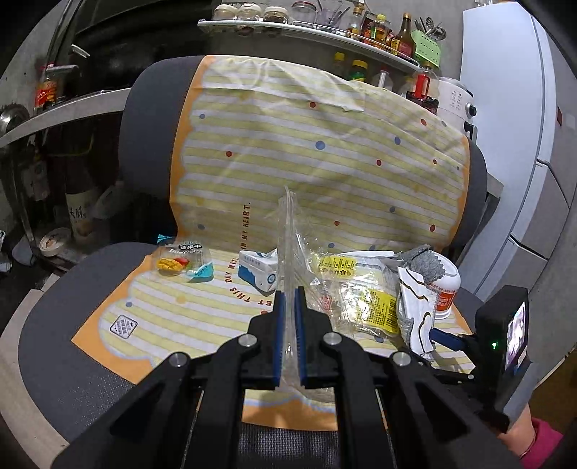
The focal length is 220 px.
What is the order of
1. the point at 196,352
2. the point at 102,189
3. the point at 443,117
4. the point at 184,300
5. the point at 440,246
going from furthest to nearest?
1. the point at 102,189
2. the point at 443,117
3. the point at 440,246
4. the point at 184,300
5. the point at 196,352

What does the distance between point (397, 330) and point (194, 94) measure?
474 millimetres

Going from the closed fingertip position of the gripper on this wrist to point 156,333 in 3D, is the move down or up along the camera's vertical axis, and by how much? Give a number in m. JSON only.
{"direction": "down", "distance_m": 0.066}

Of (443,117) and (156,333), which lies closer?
(156,333)

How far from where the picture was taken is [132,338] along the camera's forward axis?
7.27 inches

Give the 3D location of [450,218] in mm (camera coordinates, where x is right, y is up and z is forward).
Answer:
(344, 54, 379)

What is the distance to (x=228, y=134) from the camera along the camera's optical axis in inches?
12.13

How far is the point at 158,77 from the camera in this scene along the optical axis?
263mm

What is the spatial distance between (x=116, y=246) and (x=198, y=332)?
0.778 feet

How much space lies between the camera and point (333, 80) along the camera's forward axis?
0.293 meters

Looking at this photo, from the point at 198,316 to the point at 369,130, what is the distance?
0.362m

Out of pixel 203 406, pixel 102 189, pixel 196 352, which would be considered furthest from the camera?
pixel 102 189

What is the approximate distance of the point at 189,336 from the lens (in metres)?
0.214

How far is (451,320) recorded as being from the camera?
311mm

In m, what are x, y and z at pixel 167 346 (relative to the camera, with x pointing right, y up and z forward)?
(-0.128, -0.109, 0.194)

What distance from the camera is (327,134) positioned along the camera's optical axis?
308 mm

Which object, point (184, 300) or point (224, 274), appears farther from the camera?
point (224, 274)

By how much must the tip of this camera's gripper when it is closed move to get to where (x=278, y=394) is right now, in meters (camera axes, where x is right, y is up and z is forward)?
(-0.008, -0.106, 0.043)

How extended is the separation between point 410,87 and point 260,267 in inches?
28.38

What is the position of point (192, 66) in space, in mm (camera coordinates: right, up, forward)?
(-169, 312, 271)

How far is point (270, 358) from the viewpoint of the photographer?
0.232 feet

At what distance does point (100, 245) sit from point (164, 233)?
0.548 meters

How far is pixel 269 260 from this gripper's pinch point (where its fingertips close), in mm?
170

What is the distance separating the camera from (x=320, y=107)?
0.298 m

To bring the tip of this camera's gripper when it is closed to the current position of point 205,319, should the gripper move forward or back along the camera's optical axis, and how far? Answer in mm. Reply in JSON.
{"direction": "forward", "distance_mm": 110}

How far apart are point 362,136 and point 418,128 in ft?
0.444

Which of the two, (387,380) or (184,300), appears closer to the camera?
(387,380)
